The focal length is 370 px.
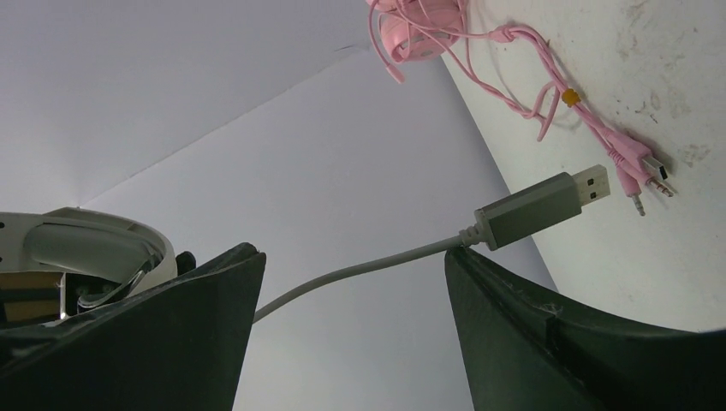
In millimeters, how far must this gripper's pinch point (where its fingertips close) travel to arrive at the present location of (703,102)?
169

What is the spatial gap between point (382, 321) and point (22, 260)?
575 millimetres

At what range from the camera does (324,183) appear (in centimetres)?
77.4

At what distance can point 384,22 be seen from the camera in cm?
45.7

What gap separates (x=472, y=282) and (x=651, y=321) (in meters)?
0.285

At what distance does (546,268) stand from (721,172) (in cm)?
50.6

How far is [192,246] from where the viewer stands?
0.839 meters

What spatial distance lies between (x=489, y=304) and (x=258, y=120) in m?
0.814

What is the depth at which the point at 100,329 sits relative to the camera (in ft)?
0.202

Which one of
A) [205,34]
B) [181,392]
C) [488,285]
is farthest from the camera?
[205,34]

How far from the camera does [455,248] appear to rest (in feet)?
0.456

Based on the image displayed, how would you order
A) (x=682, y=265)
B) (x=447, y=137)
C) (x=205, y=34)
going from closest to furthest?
(x=682, y=265) → (x=205, y=34) → (x=447, y=137)

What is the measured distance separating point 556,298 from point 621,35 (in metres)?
0.182

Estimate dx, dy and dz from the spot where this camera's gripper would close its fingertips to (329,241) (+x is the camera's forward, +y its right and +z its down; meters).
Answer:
(0.603, -0.060, 0.055)

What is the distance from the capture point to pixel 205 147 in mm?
868

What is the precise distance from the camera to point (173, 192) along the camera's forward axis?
0.874 metres

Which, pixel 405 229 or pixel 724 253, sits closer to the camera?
pixel 724 253

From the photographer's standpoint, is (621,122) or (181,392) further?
(621,122)

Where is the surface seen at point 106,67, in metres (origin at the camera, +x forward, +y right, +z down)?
(0.610, -0.421, -0.229)

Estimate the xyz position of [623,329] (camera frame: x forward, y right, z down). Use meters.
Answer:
(0.062, 0.045, 0.021)

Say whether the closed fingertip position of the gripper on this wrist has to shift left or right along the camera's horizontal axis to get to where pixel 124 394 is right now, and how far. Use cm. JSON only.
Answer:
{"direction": "left", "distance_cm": 3.8}

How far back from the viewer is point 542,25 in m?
0.276

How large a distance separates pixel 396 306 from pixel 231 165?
478 mm

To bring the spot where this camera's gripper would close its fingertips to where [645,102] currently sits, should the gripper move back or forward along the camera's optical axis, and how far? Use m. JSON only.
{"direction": "forward", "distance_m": 0.051}

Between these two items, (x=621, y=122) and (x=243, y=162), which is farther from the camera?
(x=243, y=162)

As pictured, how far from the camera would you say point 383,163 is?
0.748m

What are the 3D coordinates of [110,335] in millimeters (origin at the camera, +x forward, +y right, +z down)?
(60, -41, 21)
